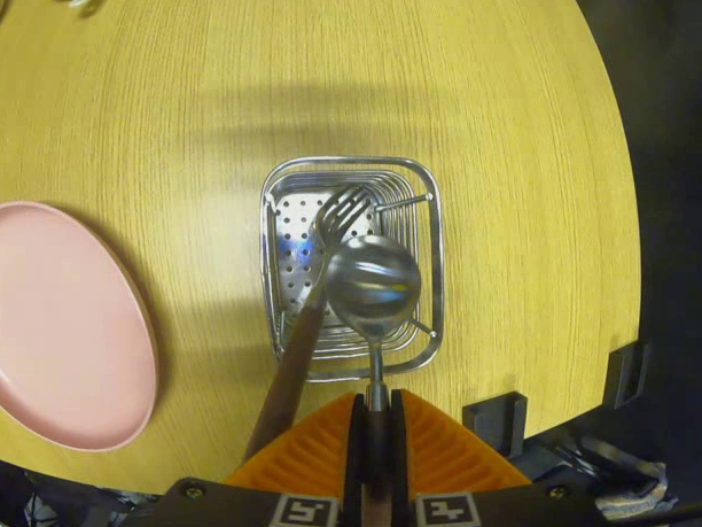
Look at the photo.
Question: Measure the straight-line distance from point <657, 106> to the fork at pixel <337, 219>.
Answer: My estimate is 640 mm.

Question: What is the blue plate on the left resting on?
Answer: The plate is pink, not blue, and it rests on a wood-grain table.

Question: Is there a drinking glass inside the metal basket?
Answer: No, there isn't.

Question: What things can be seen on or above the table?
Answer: A plate, a metal basket, a fork, a spoon and gripper fingers.

